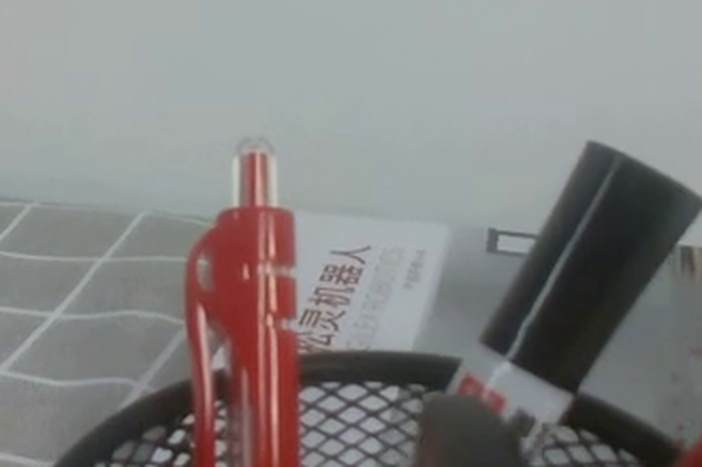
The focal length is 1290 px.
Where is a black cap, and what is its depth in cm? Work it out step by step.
Pixel: (619, 218)
Edges: (535, 373), (650, 166)
Apparent size = sqrt((650 - 535)^2 + (373 - 166)^2) = 237 px
True size ≈ 3.0 cm
Distance from the camera = focal length * true size / apparent size = 1290 * 3.0 / 237 = 16.3 cm
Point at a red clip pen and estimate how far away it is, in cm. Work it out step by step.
Pixel: (240, 267)
Edges: (195, 450), (297, 446)
Apparent size = sqrt((297 - 195)^2 + (450 - 446)^2) = 102 px
True size ≈ 1.5 cm
Distance from the camera = focal length * true size / apparent size = 1290 * 1.5 / 102 = 19.0 cm
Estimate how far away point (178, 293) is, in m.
0.43
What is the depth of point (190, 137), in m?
0.50
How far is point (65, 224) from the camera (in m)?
0.49
